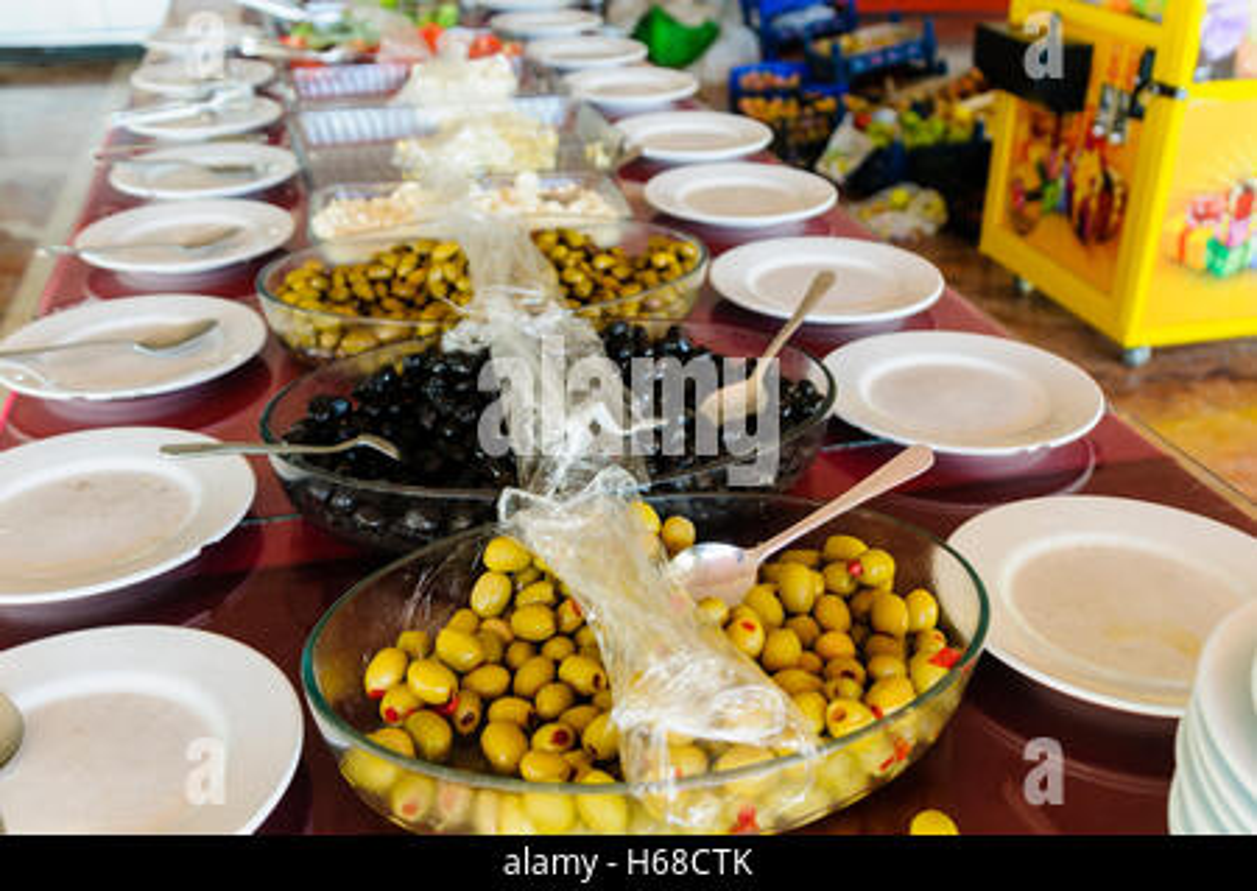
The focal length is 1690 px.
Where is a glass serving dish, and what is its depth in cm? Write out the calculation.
Position in the image: (638, 800)
Edge pixels: (314, 716), (973, 666)
Size in the image = sqrt((973 - 314)**2 + (716 - 666)**2) = 661 px
Physical size ~ 32.2 cm
Depth = focal length * physical size / size in the image = 1690 * 32.2 / 661 = 82.3 cm
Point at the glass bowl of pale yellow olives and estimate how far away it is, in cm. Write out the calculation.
Position in the image: (537, 685)
Edge pixels: (314, 713), (984, 635)
Size in the image = sqrt((984 - 314)**2 + (713 - 635)**2) = 675 px
Physical size ~ 34.8 cm
Depth = focal length * physical size / size in the image = 1690 * 34.8 / 675 = 87.1 cm
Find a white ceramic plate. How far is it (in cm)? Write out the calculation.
Position in the image: (965, 392)
Edge pixels: (836, 378), (1101, 409)
Size in the image = sqrt((1101 - 836)**2 + (409 - 378)**2) = 267 px
Physical size ~ 18.9 cm
Depth = focal length * physical size / size in the image = 1690 * 18.9 / 267 = 119.6 cm
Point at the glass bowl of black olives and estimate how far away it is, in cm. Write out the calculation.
Position in the image: (473, 470)
Edge pixels: (272, 459), (831, 398)
Size in the image = sqrt((831 - 272)**2 + (459 - 398)**2) = 562 px
Physical size ~ 35.0 cm
Depth = focal length * physical size / size in the image = 1690 * 35.0 / 562 = 105.2 cm
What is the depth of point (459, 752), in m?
0.86
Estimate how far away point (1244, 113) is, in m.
2.31
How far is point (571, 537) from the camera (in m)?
0.93
